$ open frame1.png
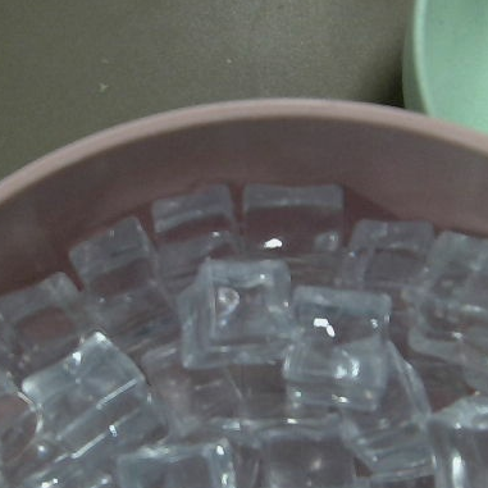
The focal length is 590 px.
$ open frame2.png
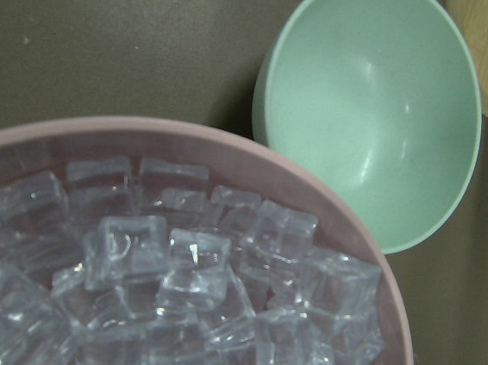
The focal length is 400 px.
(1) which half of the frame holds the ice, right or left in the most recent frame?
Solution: Left.
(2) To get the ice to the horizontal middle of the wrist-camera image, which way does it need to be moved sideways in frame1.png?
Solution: Left.
